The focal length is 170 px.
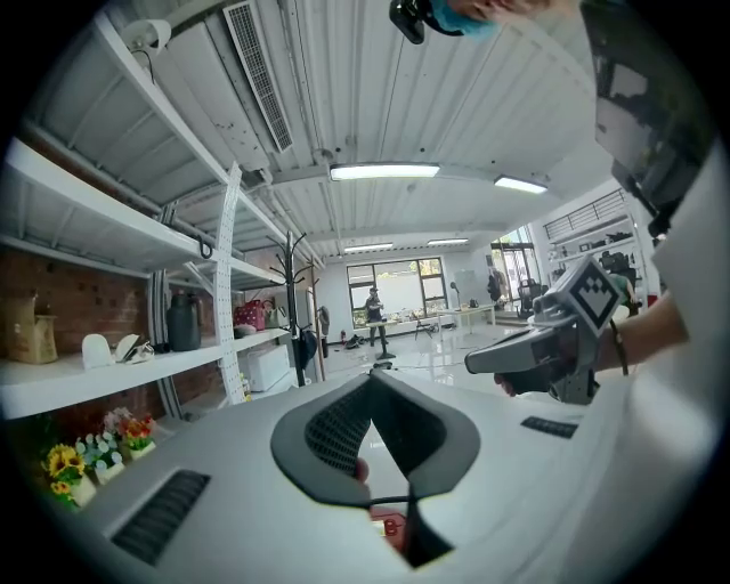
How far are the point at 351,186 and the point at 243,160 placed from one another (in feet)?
5.01

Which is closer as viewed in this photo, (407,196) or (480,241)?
(407,196)

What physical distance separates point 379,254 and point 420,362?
10.697 ft

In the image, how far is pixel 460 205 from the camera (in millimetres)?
3069

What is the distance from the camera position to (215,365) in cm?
109.0

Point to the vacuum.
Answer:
[390, 528]

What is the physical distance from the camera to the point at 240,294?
1.52 m

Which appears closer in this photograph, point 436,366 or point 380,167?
point 380,167

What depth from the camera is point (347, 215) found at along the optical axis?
3086mm

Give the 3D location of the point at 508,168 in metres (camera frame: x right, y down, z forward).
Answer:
(2.152, -1.887, 1.835)

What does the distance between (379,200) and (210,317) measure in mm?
2846

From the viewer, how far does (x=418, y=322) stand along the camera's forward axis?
4.90 metres

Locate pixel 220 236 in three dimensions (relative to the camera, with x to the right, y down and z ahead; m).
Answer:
(-0.681, -0.254, 0.633)

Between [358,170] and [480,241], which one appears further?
[480,241]

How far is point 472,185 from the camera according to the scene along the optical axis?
240.5cm

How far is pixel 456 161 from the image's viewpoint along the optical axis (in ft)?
6.04

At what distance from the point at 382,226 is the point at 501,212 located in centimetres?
298.5

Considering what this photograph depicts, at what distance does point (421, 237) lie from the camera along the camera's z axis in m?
4.38
